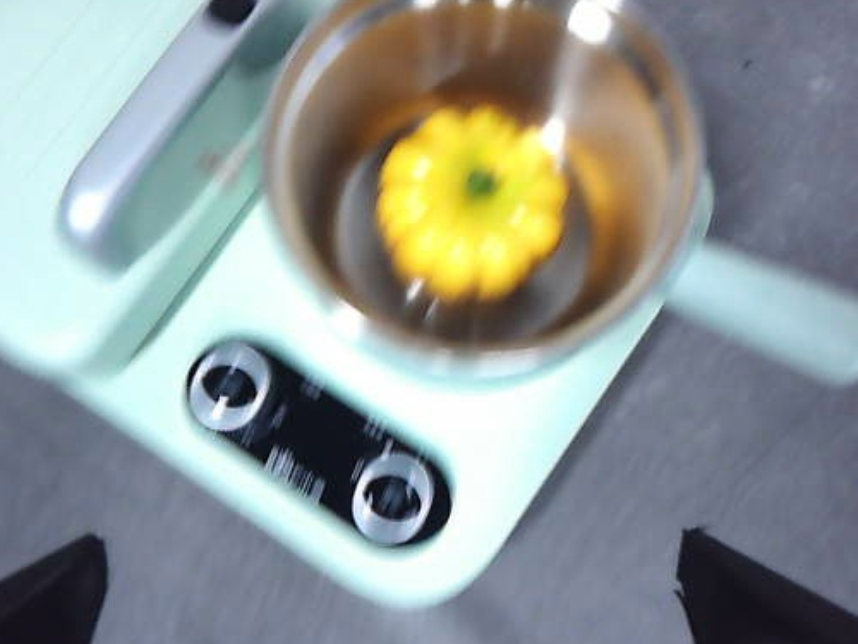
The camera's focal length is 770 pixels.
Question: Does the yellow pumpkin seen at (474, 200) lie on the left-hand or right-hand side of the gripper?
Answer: I'm going with right.

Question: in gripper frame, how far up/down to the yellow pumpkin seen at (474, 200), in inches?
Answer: You'd move 1.0 inches up.

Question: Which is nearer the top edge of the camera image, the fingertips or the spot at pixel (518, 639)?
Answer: The fingertips are nearer the top of the camera image than the spot at pixel (518, 639).

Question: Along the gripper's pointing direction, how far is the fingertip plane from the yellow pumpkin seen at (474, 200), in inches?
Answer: The yellow pumpkin seen at (474, 200): 8.0 inches.

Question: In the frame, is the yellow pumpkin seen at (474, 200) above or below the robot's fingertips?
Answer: In the frame, the yellow pumpkin seen at (474, 200) is above the robot's fingertips.

